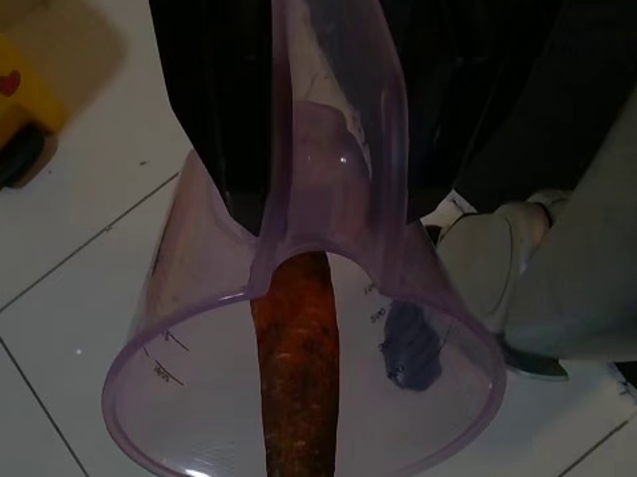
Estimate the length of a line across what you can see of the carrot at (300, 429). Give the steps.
Actual size ≈ 1.4 cm
Edge pixels: (264, 433), (336, 427)
Size in pixels = √((336 - 264)² + (433 - 427)²) = 72 px
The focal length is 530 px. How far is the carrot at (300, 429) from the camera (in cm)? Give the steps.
Distance = focal length · actual size / size in pixels = 530 · 1.4 / 72 = 10.3 cm
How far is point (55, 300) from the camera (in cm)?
67.7
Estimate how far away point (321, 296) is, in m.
0.111
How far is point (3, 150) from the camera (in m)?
0.665
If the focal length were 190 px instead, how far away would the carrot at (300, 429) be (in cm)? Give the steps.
Distance = focal length · actual size / size in pixels = 190 · 1.4 / 72 = 3.7 cm
